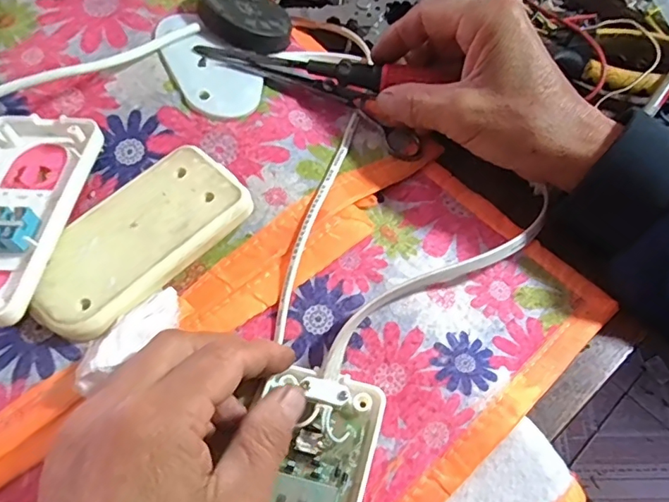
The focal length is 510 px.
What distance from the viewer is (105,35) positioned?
0.346 metres

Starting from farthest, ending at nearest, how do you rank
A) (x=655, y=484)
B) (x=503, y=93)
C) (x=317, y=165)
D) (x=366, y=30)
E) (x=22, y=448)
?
1. (x=655, y=484)
2. (x=366, y=30)
3. (x=317, y=165)
4. (x=503, y=93)
5. (x=22, y=448)

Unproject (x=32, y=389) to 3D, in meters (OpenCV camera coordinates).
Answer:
(-0.137, 0.065, 0.254)

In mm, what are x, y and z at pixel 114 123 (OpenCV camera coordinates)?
(-124, -72, 325)

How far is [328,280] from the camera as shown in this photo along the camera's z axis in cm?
28.6

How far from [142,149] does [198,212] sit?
0.210 feet

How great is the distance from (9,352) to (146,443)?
12.7cm

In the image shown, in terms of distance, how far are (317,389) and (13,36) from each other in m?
0.282

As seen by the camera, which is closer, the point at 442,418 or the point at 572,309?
the point at 442,418

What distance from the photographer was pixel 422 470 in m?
0.236

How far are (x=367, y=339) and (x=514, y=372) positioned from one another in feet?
0.263

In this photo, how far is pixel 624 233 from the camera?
0.268 m

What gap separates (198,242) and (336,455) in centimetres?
12.9

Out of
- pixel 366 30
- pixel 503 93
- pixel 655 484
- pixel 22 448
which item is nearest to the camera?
pixel 22 448

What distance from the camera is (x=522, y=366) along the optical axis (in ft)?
0.855

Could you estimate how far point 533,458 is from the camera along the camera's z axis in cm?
23.4

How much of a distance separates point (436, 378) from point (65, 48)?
0.961 ft

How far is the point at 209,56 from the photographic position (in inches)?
13.34

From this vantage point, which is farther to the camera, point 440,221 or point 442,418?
point 440,221

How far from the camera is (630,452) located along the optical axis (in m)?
0.971

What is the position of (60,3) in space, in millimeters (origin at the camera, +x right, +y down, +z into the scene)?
(-167, -152, 361)

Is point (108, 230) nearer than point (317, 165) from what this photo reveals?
Yes

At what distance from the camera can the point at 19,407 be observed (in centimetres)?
25.0
